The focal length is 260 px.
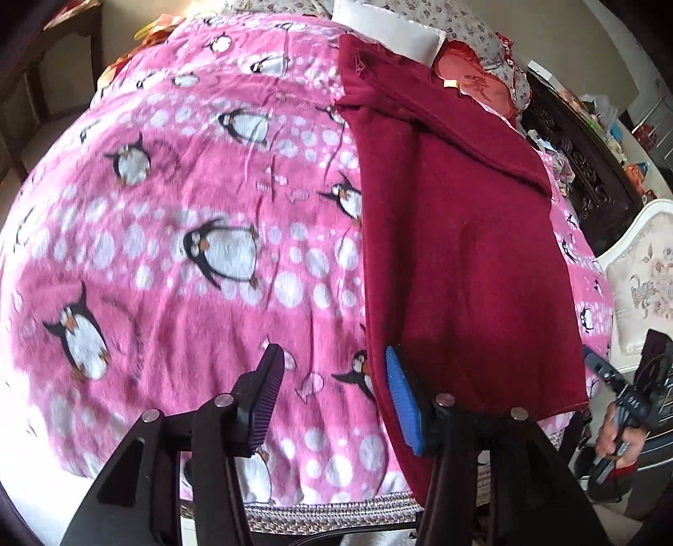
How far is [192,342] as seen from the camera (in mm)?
131

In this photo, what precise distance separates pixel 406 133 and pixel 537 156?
305 millimetres

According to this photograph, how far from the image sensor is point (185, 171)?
0.544 ft

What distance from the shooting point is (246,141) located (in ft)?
0.650

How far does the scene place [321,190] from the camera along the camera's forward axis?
20.8 cm

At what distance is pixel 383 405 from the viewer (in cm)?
14.3

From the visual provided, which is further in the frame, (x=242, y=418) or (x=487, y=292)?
(x=487, y=292)

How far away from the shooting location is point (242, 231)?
170 mm

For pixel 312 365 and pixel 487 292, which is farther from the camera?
pixel 487 292

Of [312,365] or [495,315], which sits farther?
[495,315]

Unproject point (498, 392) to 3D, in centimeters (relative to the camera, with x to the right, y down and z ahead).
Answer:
(14.0, 9.4, 17.4)

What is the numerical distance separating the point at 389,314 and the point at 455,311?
0.216 feet

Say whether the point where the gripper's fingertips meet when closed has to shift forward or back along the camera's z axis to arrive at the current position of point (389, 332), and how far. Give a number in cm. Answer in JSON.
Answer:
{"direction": "forward", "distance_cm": 3.5}

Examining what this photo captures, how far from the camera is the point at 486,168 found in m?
0.294

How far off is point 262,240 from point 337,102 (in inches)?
8.54

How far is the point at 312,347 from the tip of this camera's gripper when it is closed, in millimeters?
33

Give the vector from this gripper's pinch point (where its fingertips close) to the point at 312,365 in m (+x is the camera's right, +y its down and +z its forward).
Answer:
(-0.013, 0.017, 0.025)

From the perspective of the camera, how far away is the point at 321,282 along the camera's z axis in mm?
177

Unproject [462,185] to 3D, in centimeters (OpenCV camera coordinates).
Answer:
(14.8, -11.4, 26.0)

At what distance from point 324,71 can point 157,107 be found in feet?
0.713

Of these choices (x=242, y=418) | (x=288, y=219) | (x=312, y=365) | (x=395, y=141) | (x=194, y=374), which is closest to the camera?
(x=242, y=418)

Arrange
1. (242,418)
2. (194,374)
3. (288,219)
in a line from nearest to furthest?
(242,418), (194,374), (288,219)

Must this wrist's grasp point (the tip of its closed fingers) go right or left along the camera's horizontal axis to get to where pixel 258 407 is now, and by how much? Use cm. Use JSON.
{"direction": "left", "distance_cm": 2.5}

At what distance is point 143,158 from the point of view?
150 millimetres

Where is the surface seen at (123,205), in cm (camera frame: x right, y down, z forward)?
(-15.1, -5.6, 13.3)

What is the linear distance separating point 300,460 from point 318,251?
0.142 metres

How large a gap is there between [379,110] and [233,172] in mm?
191
